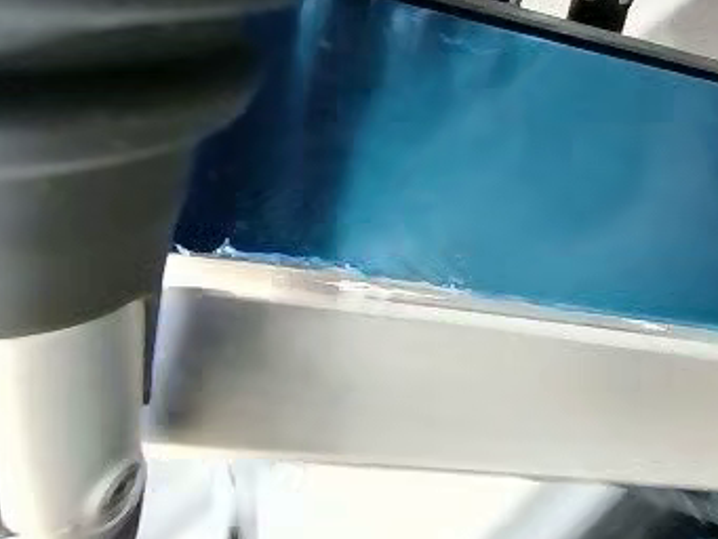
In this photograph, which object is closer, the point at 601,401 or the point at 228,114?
the point at 228,114

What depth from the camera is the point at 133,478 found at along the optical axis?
0.108m

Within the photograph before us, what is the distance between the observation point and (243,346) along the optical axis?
130mm

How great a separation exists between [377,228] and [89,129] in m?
0.074

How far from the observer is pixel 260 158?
4.15 inches

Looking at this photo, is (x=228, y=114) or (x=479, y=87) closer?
(x=228, y=114)

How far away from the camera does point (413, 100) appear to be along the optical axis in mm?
112

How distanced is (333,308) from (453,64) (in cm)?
4.5

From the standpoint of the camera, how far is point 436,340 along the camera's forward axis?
139 millimetres

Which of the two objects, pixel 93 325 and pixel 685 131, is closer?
pixel 93 325

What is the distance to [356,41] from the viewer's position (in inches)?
4.10

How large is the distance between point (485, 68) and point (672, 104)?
4.7cm

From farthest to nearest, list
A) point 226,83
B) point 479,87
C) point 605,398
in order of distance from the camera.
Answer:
point 605,398 → point 479,87 → point 226,83

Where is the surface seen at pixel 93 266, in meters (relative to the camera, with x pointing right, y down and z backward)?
(-0.031, 0.000, -0.080)

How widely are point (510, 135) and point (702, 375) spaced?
87 mm

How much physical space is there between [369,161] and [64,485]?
0.072 metres

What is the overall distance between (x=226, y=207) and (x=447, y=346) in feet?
0.197

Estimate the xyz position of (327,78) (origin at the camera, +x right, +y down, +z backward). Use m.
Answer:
(-0.005, -0.030, -0.106)

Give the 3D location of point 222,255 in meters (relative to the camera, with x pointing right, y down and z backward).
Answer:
(-0.021, -0.002, -0.107)

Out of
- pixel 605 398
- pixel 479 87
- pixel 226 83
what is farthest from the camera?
pixel 605 398

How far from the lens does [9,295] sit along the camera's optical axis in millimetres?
78

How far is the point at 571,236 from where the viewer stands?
0.138 m

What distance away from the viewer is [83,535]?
0.102 m
